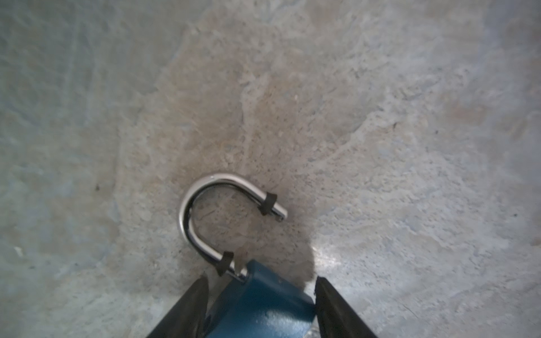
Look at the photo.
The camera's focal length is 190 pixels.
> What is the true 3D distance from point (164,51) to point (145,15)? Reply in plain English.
1.1 centimeters or so.
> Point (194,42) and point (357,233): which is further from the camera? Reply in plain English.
Point (357,233) is further away.
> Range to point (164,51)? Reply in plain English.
6.9 centimeters from the camera.
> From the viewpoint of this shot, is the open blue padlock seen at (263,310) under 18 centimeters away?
yes
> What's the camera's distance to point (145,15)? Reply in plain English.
Roughly 6.6 centimeters.
